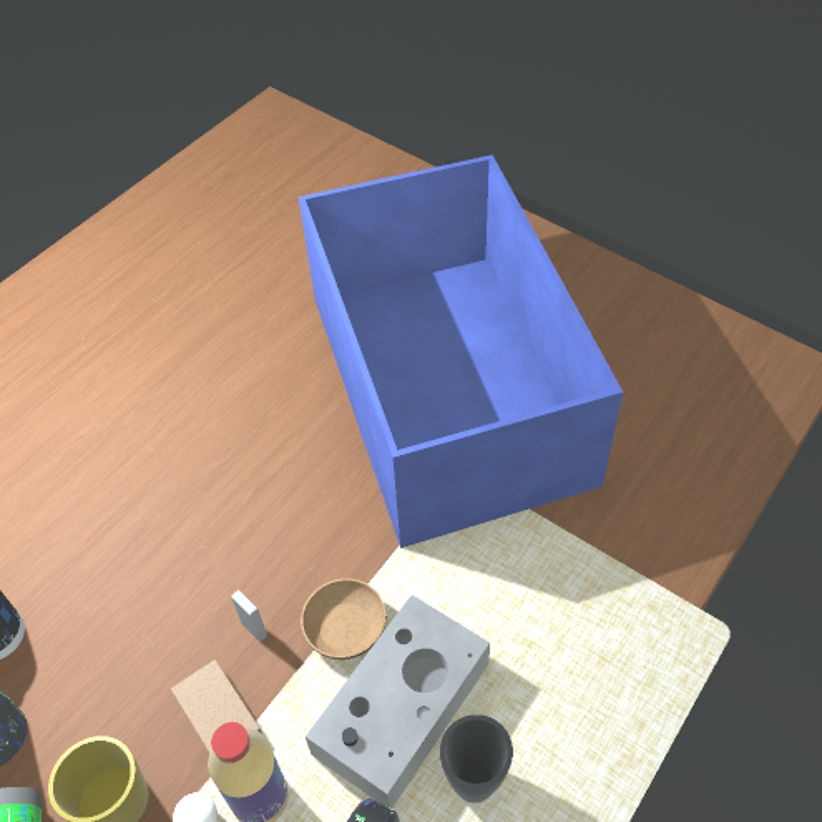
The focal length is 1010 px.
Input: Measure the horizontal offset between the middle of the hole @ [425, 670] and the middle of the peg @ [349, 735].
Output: about 0.096 m
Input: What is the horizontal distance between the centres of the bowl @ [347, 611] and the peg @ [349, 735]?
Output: about 0.137 m
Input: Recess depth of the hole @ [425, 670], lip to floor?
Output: about 0.023 m
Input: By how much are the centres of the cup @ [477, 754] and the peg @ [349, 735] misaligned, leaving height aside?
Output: about 0.121 m
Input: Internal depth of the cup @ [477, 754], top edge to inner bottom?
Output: about 0.088 m
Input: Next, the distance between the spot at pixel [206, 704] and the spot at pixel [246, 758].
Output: about 0.169 m
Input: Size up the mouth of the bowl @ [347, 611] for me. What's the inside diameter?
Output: about 0.084 m
